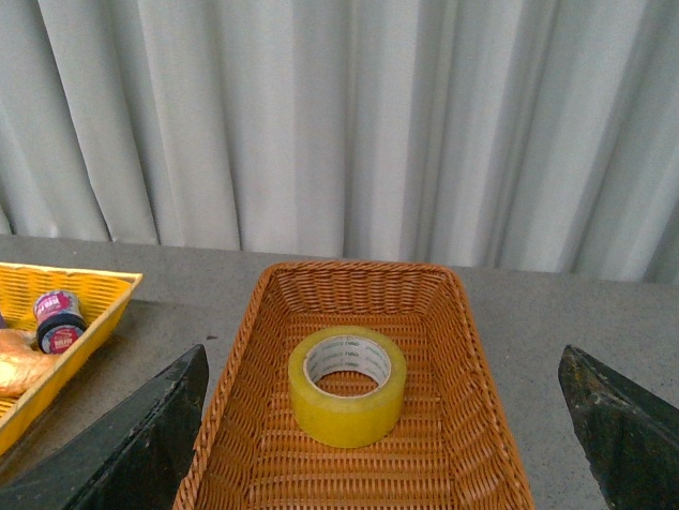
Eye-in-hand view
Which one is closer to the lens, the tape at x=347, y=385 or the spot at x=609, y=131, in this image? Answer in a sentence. The tape at x=347, y=385 sits closer.
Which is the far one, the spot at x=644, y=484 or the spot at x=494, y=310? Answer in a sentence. The spot at x=494, y=310 is further away.
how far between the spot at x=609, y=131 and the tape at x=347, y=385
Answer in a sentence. My estimate is 48.2 cm.
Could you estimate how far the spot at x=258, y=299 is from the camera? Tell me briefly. Estimated at 48.9 cm.
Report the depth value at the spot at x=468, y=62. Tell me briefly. 56.0 cm from the camera.
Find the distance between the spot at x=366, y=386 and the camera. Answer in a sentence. The depth is 45.1 cm.
